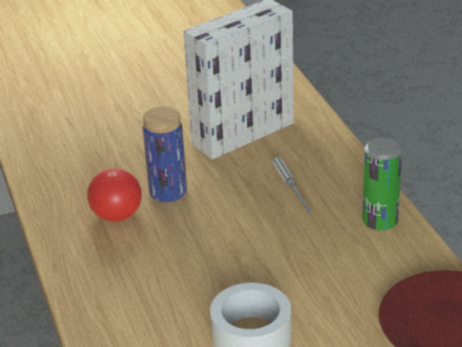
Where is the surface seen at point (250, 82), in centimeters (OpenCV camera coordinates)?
(3.2, -14.5, 179.6)

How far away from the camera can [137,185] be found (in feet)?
5.492

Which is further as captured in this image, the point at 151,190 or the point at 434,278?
the point at 151,190

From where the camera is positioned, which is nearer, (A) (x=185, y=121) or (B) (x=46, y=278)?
(B) (x=46, y=278)

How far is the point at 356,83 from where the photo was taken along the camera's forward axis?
3391mm

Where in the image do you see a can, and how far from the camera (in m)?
(382, 183), 1.598 m

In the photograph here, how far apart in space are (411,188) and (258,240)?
136.7 centimetres

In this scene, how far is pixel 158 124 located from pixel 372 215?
1.114 ft

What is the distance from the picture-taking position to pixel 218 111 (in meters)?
1.781

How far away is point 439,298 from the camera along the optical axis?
4.976 ft

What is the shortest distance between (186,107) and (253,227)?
0.365 m

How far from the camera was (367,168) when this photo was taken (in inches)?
62.93

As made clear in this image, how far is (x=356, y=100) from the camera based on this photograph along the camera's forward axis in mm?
3313

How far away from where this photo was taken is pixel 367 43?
11.802 feet

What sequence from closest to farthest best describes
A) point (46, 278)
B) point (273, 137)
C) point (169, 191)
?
point (46, 278) < point (169, 191) < point (273, 137)

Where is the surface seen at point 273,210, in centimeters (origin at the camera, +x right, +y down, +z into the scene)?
(6.5, 5.5, 170.4)

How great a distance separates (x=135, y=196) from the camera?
1.664 m

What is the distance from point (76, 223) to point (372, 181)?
0.450 metres
